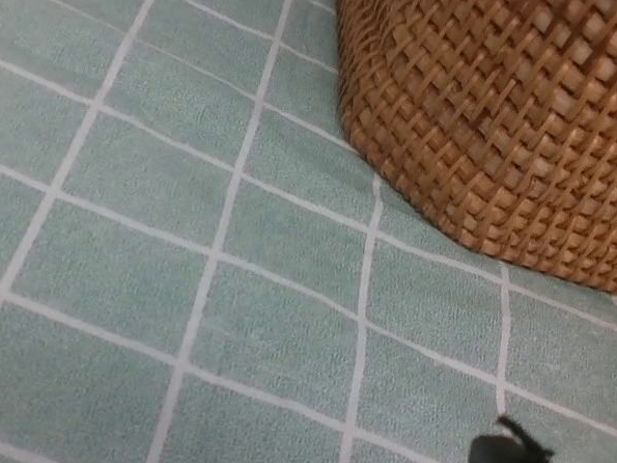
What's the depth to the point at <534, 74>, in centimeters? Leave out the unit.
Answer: 28.2
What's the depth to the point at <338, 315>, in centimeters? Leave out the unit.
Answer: 27.4
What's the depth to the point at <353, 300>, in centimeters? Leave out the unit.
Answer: 28.0
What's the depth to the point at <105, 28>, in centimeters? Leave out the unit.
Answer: 31.7
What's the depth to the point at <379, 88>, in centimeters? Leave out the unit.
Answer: 32.3
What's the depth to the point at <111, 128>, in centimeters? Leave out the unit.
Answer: 28.5
